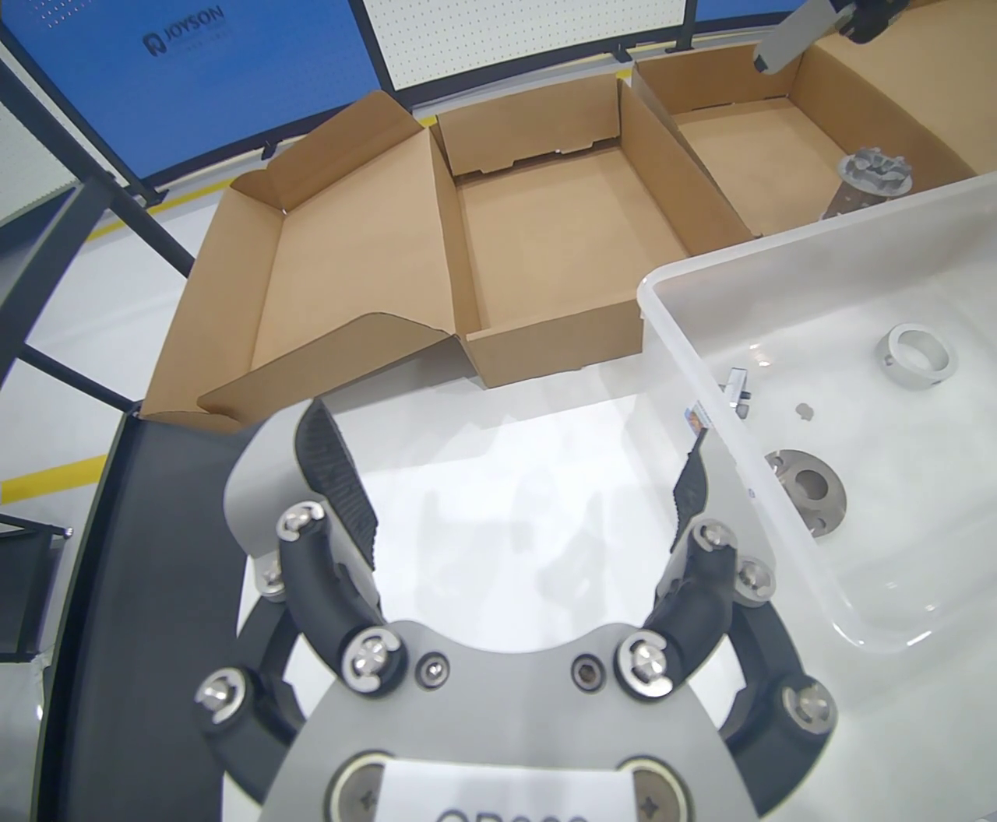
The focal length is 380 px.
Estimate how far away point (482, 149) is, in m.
0.408
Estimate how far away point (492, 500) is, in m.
0.258
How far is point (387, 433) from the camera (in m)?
0.298
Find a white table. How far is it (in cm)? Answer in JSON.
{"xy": [547, 388], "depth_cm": 29.0}
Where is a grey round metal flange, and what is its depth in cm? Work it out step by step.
Position in the image: (808, 485)
Endpoints: (791, 450), (837, 526)
Size in the image = sqrt((837 - 791)**2 + (526 - 450)**2) = 89 px
Physical size ~ 5.0 cm
Depth = focal length * physical size / size in the image = 380 * 5.0 / 89 = 21.3 cm
